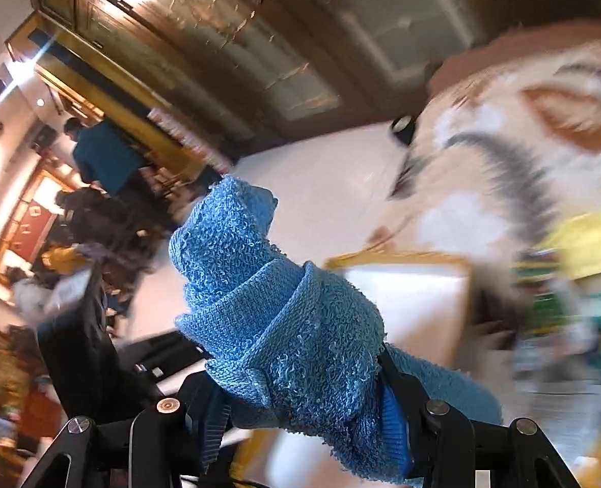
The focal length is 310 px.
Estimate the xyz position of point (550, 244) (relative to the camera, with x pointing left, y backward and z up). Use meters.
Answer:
(-0.217, -0.210, 0.006)

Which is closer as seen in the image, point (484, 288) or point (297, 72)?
point (484, 288)

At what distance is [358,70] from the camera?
1179mm

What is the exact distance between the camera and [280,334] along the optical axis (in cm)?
9.0

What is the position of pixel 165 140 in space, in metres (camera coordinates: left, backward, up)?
(1.134, -2.393, 0.894)

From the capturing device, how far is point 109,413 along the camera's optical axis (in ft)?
0.406

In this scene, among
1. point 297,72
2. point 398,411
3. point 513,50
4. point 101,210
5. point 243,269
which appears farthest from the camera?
point 101,210

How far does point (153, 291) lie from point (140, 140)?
1303 mm

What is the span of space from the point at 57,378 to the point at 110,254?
10.231 feet

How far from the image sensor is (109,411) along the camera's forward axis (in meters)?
0.125

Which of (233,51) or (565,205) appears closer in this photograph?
(565,205)

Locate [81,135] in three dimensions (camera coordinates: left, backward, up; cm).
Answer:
(176.7, -200.0, 93.5)

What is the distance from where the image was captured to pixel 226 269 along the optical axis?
99mm

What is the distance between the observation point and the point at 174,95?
216.5 cm

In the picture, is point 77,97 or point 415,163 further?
point 77,97

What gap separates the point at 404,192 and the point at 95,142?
2579 millimetres

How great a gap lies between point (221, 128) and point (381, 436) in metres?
2.557

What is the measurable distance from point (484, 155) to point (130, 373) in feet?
1.359

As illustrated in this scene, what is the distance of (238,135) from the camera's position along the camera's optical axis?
2.317 m

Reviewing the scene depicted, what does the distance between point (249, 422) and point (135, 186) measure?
9.386 ft

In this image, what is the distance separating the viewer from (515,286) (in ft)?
0.752

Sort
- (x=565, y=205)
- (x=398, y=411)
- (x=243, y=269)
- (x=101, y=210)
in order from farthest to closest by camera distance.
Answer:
1. (x=101, y=210)
2. (x=565, y=205)
3. (x=243, y=269)
4. (x=398, y=411)

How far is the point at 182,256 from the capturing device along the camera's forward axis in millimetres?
99
